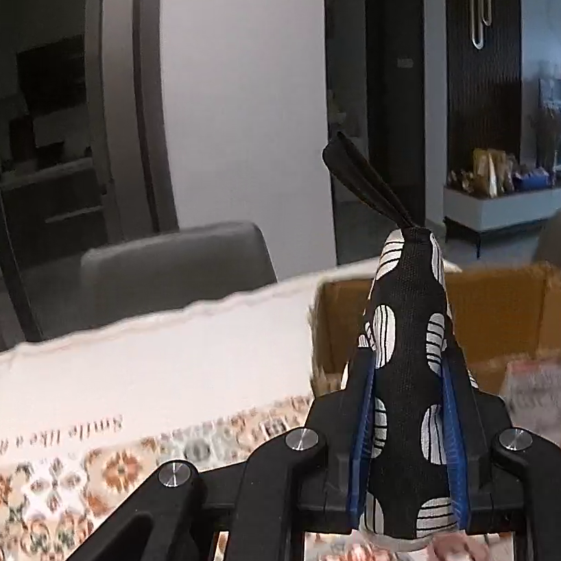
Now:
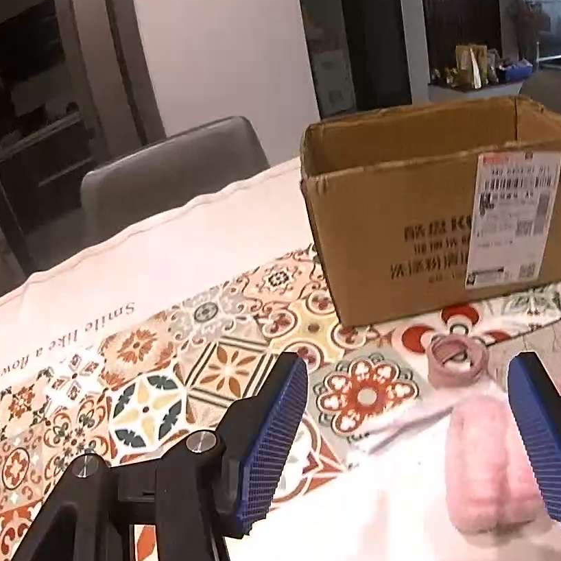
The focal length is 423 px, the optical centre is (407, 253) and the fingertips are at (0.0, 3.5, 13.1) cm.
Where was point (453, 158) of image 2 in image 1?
[482, 367]
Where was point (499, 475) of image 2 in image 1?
out of view
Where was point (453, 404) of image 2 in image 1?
out of view
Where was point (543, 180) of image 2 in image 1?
out of view
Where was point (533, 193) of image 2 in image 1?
[558, 398]
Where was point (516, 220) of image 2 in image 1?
[536, 422]
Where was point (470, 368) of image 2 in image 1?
out of view
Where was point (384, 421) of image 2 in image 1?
out of view
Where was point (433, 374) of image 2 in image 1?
out of view
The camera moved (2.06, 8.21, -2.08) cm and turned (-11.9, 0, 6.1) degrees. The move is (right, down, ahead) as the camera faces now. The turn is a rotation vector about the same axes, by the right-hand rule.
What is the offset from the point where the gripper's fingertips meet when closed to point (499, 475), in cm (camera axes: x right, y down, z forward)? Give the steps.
Match in image 1: out of view, so can't triangulate
Depth by eye ≈ 19.6 cm
Right of the camera ≈ 4.8 cm
Down from the camera ≈ 11.6 cm
Offset = (right, down, depth) - fingertips = (4.8, 11.6, 19.6) - (0.0, 3.5, 13.1) = (4.8, 8.1, 6.5) cm
Between the fingers? no
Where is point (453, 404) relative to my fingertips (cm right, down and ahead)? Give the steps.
Match in image 1: out of view, so can't triangulate
Depth by eye ≈ 28.0 cm
Right of the camera ≈ 3.2 cm
Down from the camera ≈ 10.6 cm
Offset = (right, down, depth) - fingertips = (3.2, 10.6, 28.0) - (0.0, 3.5, 13.1) = (3.2, 7.1, 14.9) cm
Between the fingers? no
